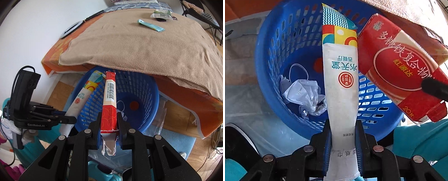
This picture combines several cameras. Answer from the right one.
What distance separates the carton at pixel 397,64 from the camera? 14.3 cm
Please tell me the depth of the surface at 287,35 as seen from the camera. 22.3 cm
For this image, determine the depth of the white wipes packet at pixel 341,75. 11.3 cm
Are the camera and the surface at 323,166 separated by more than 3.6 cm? Yes
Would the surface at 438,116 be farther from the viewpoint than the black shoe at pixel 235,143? No
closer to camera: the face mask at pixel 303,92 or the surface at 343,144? The surface at 343,144
